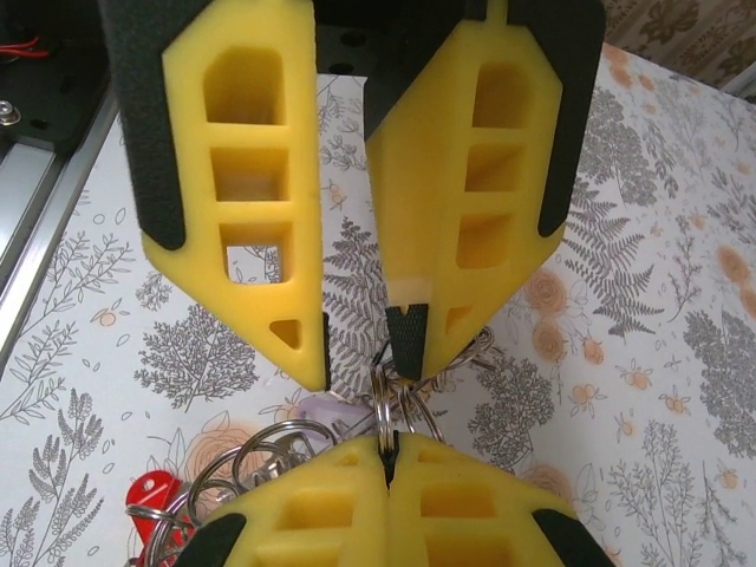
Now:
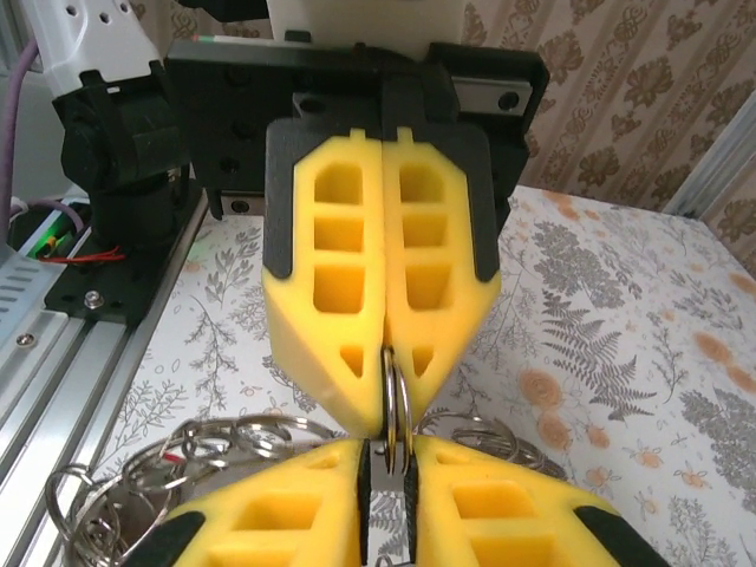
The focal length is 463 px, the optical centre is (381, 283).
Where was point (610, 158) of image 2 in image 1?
[689, 8]
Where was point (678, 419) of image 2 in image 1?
[678, 341]
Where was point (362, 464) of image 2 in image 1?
on the gripper
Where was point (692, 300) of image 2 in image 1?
[728, 207]
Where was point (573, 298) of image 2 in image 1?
[602, 187]
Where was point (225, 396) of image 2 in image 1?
hidden
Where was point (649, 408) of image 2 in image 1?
[652, 325]
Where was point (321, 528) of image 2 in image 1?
on the gripper
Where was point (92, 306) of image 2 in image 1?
[5, 122]
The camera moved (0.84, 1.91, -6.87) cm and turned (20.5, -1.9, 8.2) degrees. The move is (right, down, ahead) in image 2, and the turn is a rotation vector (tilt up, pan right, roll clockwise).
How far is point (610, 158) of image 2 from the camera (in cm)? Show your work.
Match in image 1: (689, 8)
Lens distortion: small
With the camera's turn undone = (689, 8) rotated by (-20.5, 1.9, -8.2) degrees = (639, 161)
Shift in x = 639 − 610 = 29 px
Pixels from centre = 639 − 381 = 258 px
Depth = (focal length × move right − pixels from centre × move ahead) / shift = (463 × 0.84 − 258 × (-6.87)) / 29 = (388.92 − (-1772.46)) / 29 = 2161.38 / 29 = 74.5 cm
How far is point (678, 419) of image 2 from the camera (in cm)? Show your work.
Match in image 1: (678, 341)
Lens distortion: small
With the camera's turn undone = (678, 341) rotated by (-20.5, 1.9, -8.2) degrees = (751, 476)
Shift in x = 751 − 678 = 73 px
Pixels from centre = 751 − 381 = 370 px
Depth = (focal length × move right − pixels from centre × move ahead) / shift = (463 × 0.84 − 370 × (-6.87)) / 73 = (388.92 − (-2541.9)) / 73 = 2930.82 / 73 = 40.1 cm
